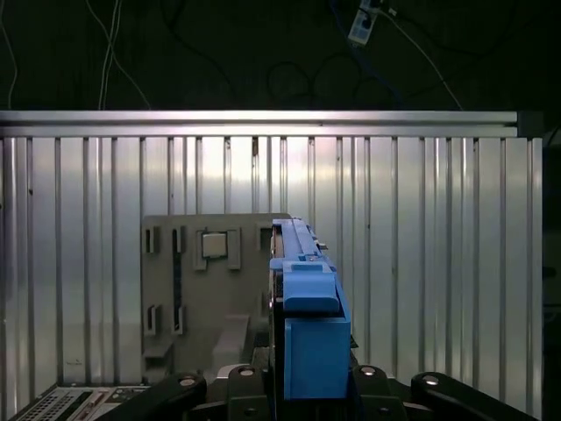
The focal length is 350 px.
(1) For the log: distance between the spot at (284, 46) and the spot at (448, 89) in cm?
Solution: 66 centimetres
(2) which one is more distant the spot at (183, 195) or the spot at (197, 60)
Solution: the spot at (197, 60)
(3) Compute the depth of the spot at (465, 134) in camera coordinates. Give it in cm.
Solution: 50 centimetres
